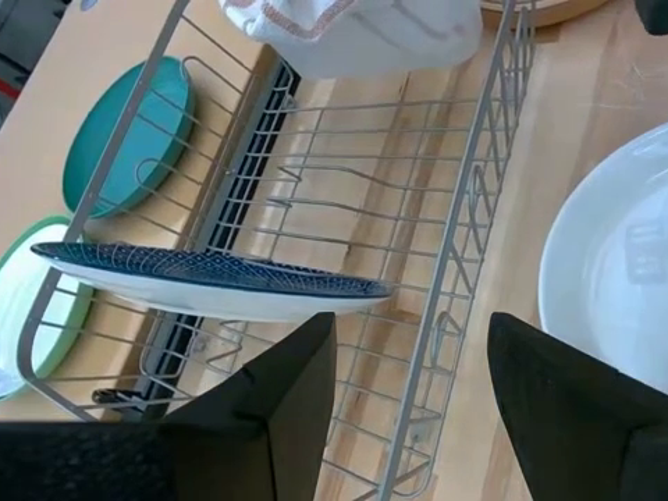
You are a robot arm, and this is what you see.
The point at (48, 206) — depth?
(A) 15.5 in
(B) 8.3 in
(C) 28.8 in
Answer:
(C) 28.8 in
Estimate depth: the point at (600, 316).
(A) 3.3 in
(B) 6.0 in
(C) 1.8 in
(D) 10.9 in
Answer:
(D) 10.9 in
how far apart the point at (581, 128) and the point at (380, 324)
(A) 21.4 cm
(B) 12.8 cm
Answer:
(A) 21.4 cm
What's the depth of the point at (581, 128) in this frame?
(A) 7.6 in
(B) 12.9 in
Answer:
(B) 12.9 in
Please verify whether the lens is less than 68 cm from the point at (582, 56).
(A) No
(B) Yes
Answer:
(B) Yes
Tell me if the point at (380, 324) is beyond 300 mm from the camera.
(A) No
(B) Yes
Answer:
(B) Yes
